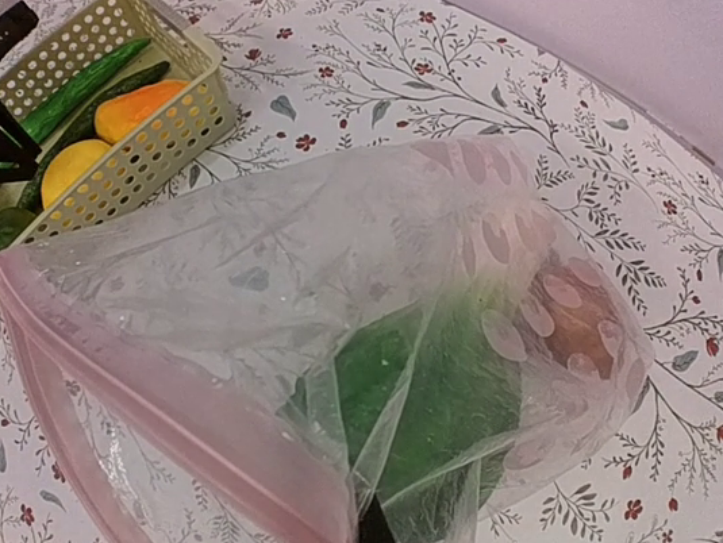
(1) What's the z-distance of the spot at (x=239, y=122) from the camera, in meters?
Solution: approximately 0.388 meters
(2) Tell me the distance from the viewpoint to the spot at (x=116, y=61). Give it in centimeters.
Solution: approximately 40.2 centimeters
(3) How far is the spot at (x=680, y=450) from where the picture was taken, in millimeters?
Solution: approximately 286 millimeters
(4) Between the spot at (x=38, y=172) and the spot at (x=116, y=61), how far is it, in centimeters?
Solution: approximately 14.4 centimeters
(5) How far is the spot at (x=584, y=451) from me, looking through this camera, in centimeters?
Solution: approximately 29.0 centimeters
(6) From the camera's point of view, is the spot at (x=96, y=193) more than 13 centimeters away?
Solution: yes
